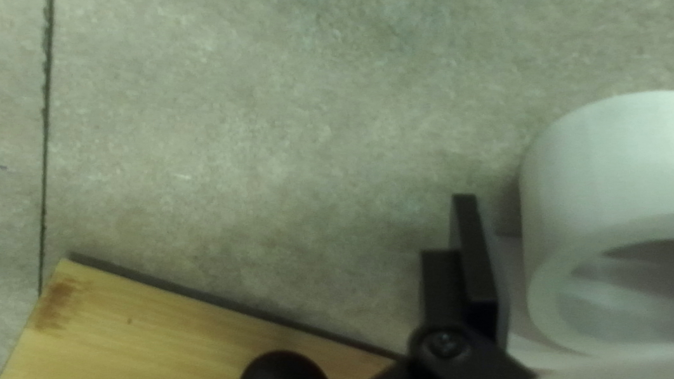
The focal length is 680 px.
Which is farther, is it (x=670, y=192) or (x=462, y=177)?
(x=462, y=177)

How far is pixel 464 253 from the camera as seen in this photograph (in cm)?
12.1

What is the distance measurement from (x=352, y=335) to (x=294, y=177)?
8.7 cm

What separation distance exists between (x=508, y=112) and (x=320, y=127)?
0.164 ft

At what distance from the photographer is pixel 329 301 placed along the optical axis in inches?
9.61

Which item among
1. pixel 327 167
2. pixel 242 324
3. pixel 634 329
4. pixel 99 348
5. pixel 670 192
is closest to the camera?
pixel 670 192

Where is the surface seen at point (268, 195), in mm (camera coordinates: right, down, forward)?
(-20, 2, 207)

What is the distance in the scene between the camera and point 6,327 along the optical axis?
282mm

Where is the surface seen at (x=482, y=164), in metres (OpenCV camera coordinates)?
(0.041, -0.007, 0.187)

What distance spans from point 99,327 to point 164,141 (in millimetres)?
69

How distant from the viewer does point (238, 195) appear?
0.209 m

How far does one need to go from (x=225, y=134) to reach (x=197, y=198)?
0.030 m

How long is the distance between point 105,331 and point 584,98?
162 millimetres

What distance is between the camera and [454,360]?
0.101 m

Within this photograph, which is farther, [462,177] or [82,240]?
[82,240]

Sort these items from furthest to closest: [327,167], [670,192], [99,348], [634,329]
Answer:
[99,348]
[327,167]
[634,329]
[670,192]

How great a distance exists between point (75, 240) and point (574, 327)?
16.3 cm

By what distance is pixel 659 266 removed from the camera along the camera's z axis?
0.574 ft

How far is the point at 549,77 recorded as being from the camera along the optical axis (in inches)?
6.40

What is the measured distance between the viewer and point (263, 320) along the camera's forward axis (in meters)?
0.247

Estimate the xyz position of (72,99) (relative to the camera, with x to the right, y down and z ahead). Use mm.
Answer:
(-70, -24, 188)

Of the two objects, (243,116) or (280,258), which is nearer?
(243,116)

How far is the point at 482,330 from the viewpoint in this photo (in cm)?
10.9
